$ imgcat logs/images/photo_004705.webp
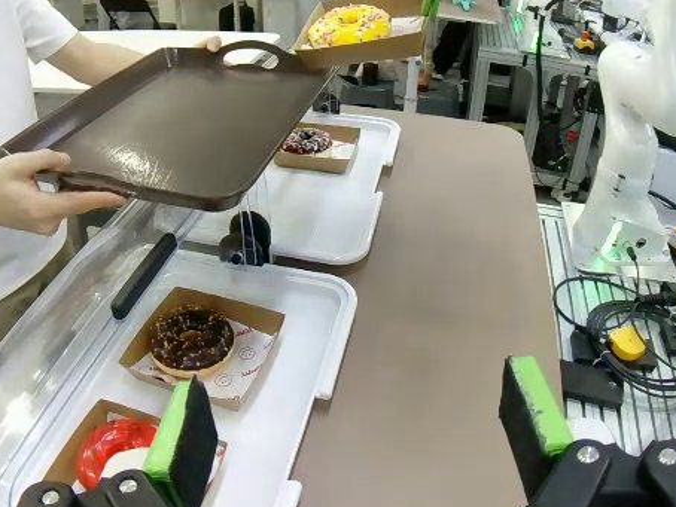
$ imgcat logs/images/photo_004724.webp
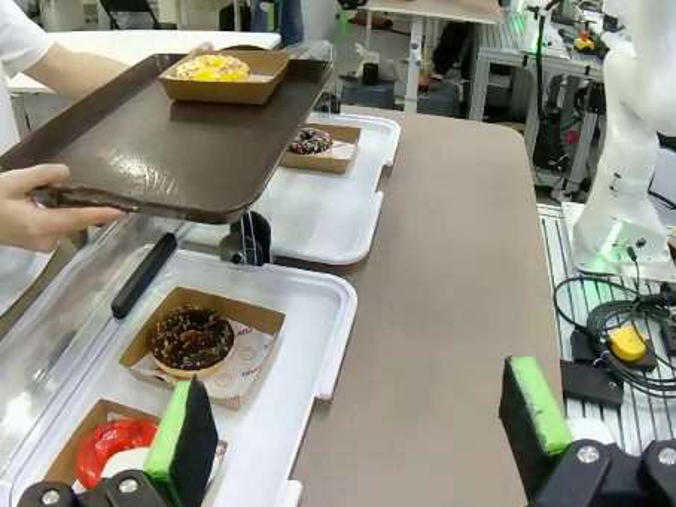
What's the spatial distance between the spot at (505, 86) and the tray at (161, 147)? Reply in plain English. 323.4 centimeters or so.
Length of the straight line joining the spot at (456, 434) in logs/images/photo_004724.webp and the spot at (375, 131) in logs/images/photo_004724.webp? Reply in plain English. They're about 65.7 centimeters apart.
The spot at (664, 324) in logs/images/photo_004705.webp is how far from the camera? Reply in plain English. About 82.7 centimeters.
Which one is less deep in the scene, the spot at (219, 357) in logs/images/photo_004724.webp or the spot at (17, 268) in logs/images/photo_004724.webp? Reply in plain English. the spot at (219, 357) in logs/images/photo_004724.webp
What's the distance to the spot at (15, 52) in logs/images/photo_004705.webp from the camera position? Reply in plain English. Roughly 61.1 centimeters.
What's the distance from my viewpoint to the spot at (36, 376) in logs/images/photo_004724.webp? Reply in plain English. 51.6 centimeters, roughly.
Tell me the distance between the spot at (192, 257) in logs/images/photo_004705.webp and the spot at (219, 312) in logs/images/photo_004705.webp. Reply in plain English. Straight line: 10.5 centimeters.
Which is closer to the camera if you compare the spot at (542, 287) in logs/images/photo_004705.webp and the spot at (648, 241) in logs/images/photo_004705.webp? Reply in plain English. The closer one is the spot at (542, 287) in logs/images/photo_004705.webp.
